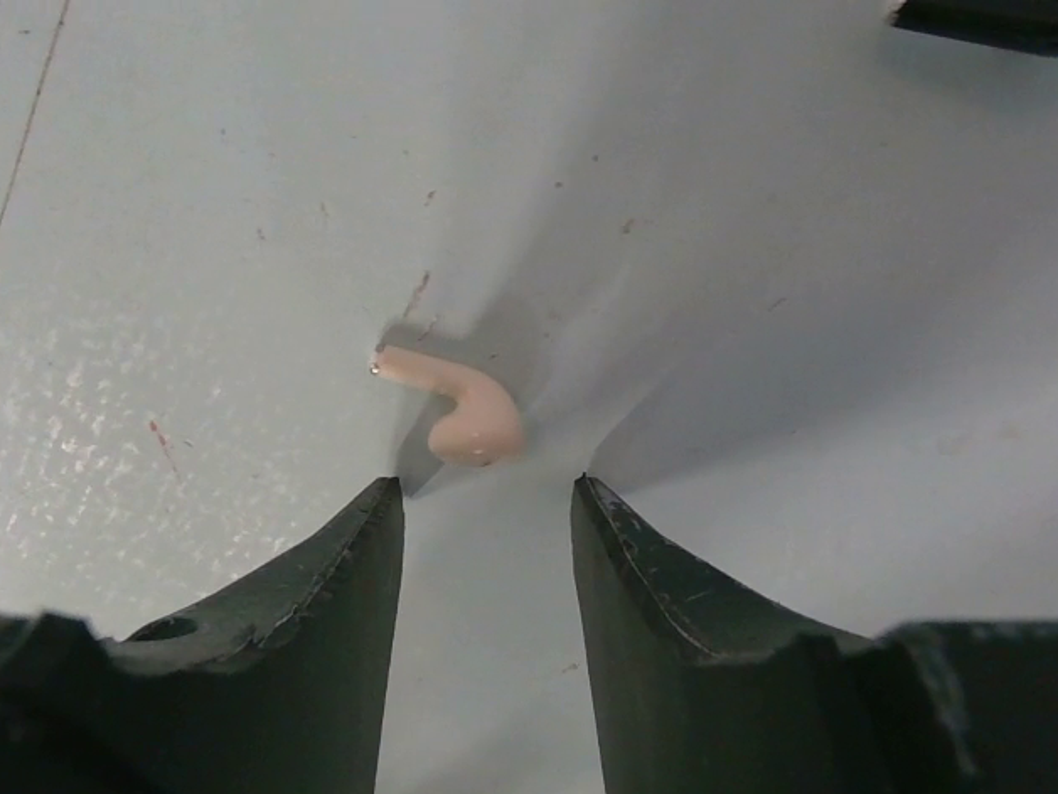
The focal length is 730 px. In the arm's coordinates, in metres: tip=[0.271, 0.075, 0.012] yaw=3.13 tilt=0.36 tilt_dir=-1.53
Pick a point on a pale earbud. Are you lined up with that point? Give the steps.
Pale earbud: pixel (475, 437)
Going straight down, the gripper lands at: (487, 485)
Gap right in the picture ≈ -0.003 m
Gap up in the picture ≈ 0.013 m
Picture right, in the arm's axes = (cos(yaw), sin(yaw)) = (cos(3.13), sin(3.13)) = (-1.000, 0.012)
Picture up, in the arm's axes = (-sin(yaw), cos(yaw)) = (-0.012, -1.000)
Move = gap right · picture right + gap up · picture up = -0.003 · (-1.000, 0.012) + 0.013 · (-0.012, -1.000) = (0.003, -0.013) m
New position = tip + move = (0.271, 0.075) + (0.003, -0.013) = (0.274, 0.062) m
Length of the move = √(0.003² + (-0.013)²) = 0.013 m
Lined up (within 0.02 m)? 0.013 < 0.02, so yes
